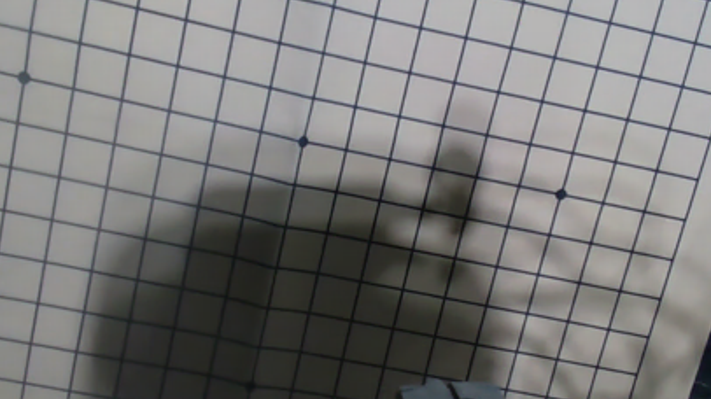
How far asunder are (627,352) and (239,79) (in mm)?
262

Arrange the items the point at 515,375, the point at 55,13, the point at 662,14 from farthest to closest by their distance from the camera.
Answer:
the point at 515,375
the point at 662,14
the point at 55,13

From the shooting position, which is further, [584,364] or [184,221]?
[584,364]

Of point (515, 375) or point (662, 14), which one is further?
point (515, 375)

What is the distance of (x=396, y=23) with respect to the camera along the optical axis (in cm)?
40.3

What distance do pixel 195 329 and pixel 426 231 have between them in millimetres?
134

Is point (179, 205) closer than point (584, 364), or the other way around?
point (179, 205)

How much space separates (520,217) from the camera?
43.0 cm

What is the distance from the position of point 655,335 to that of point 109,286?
0.301 meters

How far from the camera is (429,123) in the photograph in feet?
1.360

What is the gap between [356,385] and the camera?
43.6cm

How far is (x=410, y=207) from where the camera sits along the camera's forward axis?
1.383ft

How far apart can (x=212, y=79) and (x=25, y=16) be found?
0.094 meters

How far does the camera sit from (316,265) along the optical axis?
421mm

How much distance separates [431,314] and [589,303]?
0.288 ft

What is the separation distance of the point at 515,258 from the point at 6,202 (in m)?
0.268

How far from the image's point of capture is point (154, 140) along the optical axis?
1.307ft

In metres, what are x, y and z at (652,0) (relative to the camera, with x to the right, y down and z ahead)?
(0.150, -0.101, 0.417)

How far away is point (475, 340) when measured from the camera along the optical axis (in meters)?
0.440

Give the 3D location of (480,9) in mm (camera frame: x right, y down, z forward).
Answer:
(63, -95, 407)

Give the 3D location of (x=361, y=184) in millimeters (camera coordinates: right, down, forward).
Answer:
(3, -8, 416)

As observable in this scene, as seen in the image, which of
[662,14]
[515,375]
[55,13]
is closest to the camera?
[55,13]

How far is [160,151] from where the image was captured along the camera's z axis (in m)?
0.400
